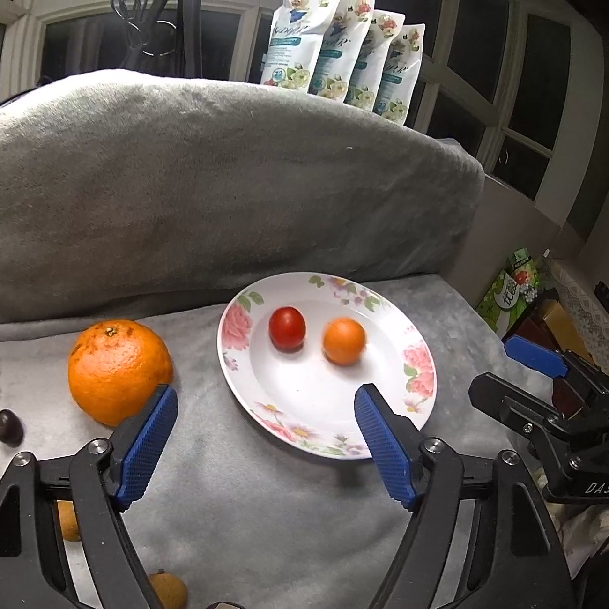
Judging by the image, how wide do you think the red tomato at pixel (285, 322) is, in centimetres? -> Roughly 2.9 cm.
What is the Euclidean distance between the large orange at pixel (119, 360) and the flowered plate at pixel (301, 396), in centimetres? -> Roughly 13.0 cm.
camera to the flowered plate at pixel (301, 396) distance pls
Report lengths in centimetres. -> Roughly 20.8 cm.
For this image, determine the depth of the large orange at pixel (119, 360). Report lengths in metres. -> Roughly 0.148 m.
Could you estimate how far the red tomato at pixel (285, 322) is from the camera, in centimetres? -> Roughly 22.1 cm.
